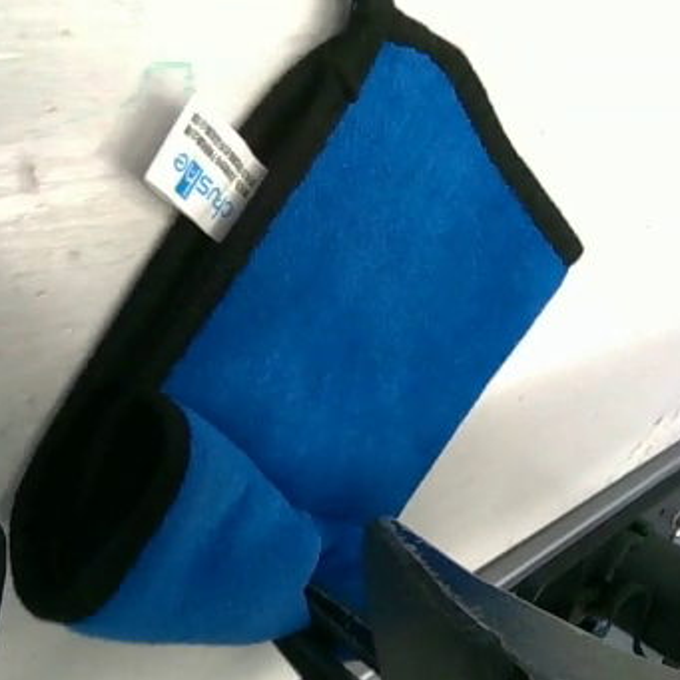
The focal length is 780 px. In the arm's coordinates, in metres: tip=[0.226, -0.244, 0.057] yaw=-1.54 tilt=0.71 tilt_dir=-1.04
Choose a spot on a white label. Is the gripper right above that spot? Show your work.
White label: at (204, 172)
Spot straight below the gripper: (78, 430)
Offset right in the picture ≈ 0.040 m
Offset up in the picture ≈ 0.052 m
Picture right, in the arm's axes = (cos(yaw), sin(yaw)) = (cos(-1.54), sin(-1.54)) = (0.031, -1.000)
Picture up, in the arm's axes = (-sin(yaw), cos(yaw)) = (1.000, 0.031)
Move = offset right · picture right + offset up · picture up = 0.040 · (0.031, -1.000) + 0.052 · (1.000, 0.031) = (0.053, -0.038) m
New position = tip + move = (0.226, -0.244) + (0.053, -0.038) = (0.279, -0.282) m
Length of the move = √(0.053² + (-0.038)²) = 0.065 m
Lined up (within 0.02 m)? 0.065 ≥ 0.02, so no
